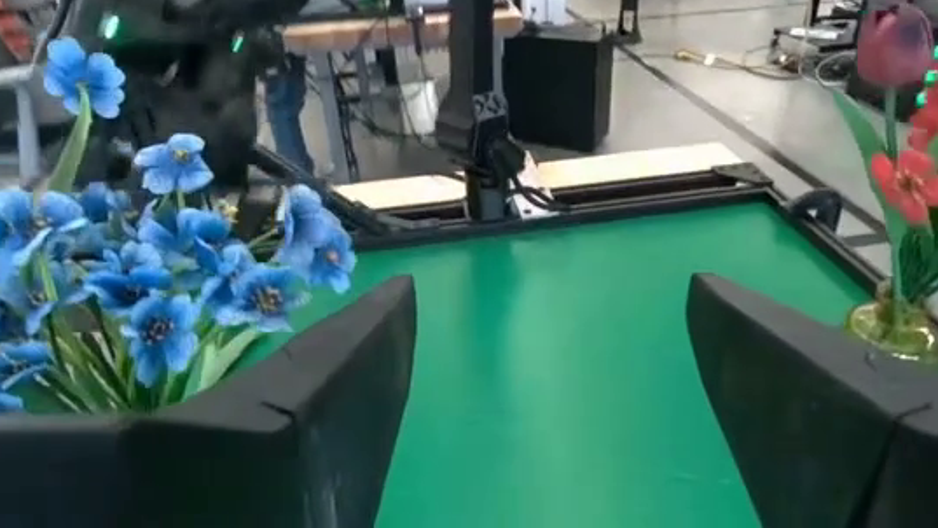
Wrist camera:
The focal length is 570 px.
For a straight-on approach to the dark rosebud at column 891, row 46, what lateral and vertical repositioning does the gripper need first (inches)?
8.0 in to the right and 1.2 in up in the gripper's frame.

how much further does the gripper need to advance to be level with the dark rosebud at column 891, row 46
(in inches)
8.4 in more.

